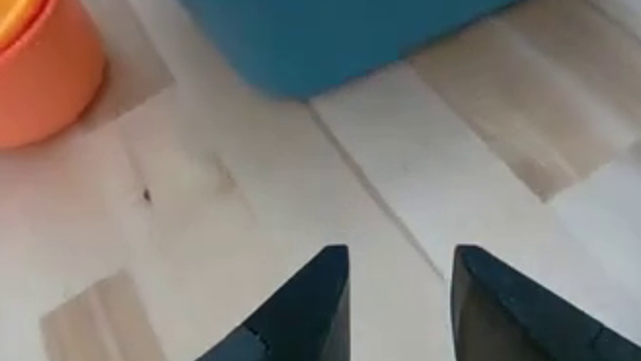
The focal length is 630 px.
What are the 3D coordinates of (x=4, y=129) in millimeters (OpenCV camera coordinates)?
(-132, -21, 270)

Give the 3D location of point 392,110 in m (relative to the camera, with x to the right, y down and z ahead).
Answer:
(0.029, -0.028, 0.254)

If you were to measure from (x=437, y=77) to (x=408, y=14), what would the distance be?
0.03 meters

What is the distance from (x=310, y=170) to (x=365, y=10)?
6.4 centimetres

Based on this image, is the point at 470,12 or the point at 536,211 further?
the point at 470,12

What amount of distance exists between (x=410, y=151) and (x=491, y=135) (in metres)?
0.03

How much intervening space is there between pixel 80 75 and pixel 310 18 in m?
0.12

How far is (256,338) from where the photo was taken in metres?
0.07

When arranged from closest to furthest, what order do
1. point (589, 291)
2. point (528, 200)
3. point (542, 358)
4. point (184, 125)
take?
point (542, 358)
point (589, 291)
point (528, 200)
point (184, 125)

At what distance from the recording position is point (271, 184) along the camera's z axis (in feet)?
0.81

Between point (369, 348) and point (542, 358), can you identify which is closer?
point (542, 358)

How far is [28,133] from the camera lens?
0.28 m

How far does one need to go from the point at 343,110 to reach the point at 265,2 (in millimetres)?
68

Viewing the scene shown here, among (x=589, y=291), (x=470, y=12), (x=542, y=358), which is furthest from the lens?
(x=470, y=12)

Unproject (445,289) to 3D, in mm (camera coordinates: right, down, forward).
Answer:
(41, 36, 210)

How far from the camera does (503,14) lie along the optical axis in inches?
10.53

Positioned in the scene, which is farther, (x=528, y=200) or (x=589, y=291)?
(x=528, y=200)

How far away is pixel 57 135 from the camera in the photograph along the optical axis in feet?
0.94

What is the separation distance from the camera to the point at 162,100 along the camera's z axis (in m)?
0.28

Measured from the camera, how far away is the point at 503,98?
24.5 cm

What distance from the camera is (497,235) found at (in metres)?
0.22

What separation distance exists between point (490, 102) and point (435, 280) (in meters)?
0.08

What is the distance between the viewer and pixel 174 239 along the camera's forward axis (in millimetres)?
244
